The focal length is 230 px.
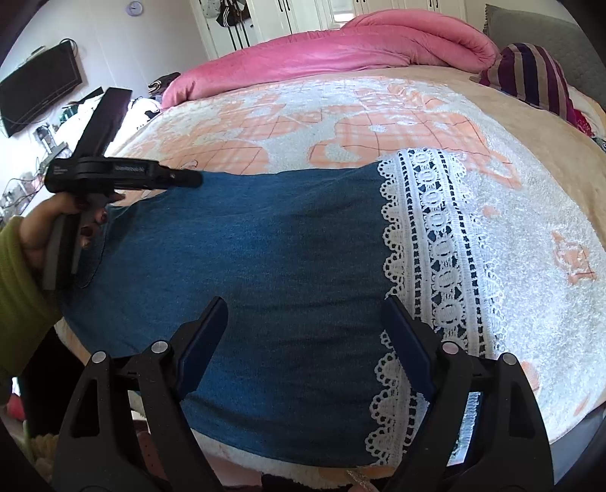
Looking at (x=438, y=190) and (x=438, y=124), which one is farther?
(x=438, y=124)

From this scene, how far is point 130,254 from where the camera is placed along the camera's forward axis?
18.9 centimetres

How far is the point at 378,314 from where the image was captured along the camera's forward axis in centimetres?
10.9

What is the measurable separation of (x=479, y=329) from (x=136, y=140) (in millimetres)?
917

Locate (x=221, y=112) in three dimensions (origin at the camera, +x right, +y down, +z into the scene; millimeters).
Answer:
(-203, -318, 490)

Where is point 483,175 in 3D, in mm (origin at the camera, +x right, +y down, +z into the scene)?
(178, -65, 173)

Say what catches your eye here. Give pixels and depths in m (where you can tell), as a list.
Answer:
- pink quilt (322, 49): 0.613 m
- wide white lace hem (436, 246)
- striped cushion (530, 76)
- green sleeve (15, 288)
- pants (265, 265): 0.148 m
- peach-and-white blanket (341, 114): 0.326 m

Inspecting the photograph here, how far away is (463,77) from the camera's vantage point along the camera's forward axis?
0.559 meters

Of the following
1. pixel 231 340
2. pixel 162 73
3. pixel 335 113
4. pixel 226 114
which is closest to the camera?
pixel 231 340

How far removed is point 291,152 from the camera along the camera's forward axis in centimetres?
26.5

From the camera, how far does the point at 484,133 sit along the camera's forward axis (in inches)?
8.61

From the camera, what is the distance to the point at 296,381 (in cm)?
10.0

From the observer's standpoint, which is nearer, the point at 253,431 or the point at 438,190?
the point at 253,431

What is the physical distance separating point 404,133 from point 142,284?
0.325 meters

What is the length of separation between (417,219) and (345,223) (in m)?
0.047

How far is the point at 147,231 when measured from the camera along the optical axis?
0.676ft

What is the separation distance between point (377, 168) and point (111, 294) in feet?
0.864

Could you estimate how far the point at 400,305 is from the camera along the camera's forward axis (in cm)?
9.5
